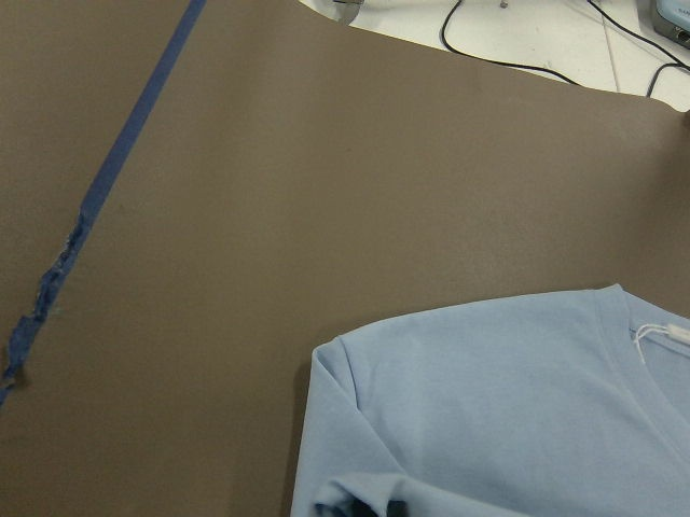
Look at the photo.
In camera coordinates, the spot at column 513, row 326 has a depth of 26 cm.
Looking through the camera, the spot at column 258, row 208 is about 27 cm away.
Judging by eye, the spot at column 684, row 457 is 24 cm from the camera.
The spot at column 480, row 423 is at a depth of 23 cm.
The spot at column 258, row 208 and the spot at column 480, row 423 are 15 cm apart.
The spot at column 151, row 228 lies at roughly 25 cm from the camera.
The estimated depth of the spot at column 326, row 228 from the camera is 27 cm.
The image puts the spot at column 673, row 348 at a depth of 27 cm.
